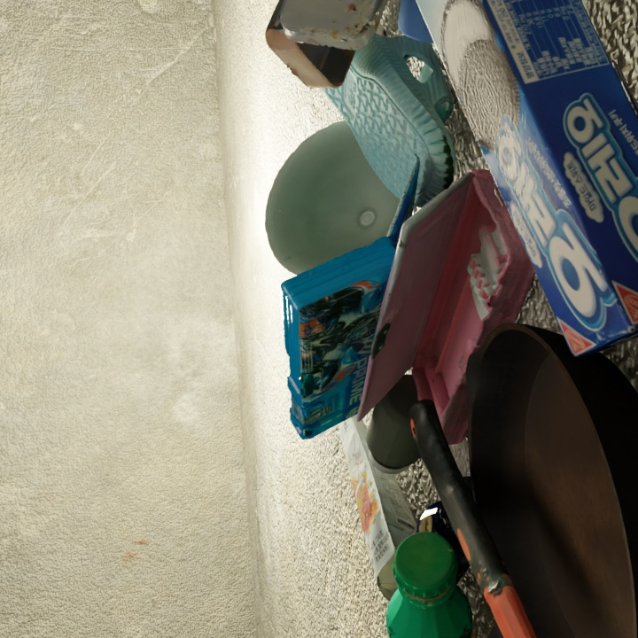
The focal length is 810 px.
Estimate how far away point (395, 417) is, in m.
0.736
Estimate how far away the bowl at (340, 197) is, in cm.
79.3
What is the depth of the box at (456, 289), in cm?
61.9
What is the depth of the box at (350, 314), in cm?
68.9
